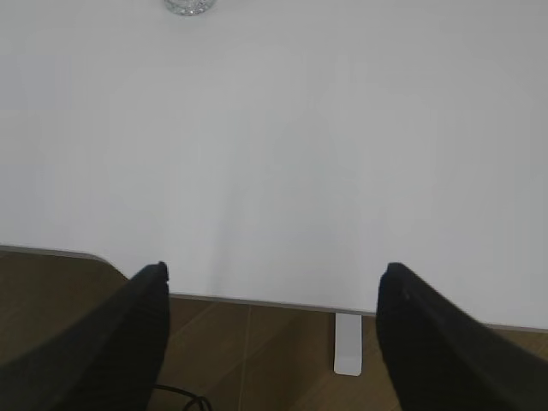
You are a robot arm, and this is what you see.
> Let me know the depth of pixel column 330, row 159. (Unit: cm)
37.5
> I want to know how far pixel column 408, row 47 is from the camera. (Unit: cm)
43.8
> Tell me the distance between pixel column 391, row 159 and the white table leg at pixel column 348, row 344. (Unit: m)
0.781
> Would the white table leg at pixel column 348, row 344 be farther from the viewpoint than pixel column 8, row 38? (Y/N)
Y
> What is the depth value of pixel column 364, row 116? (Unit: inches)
15.6
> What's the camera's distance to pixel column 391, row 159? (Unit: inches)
14.8
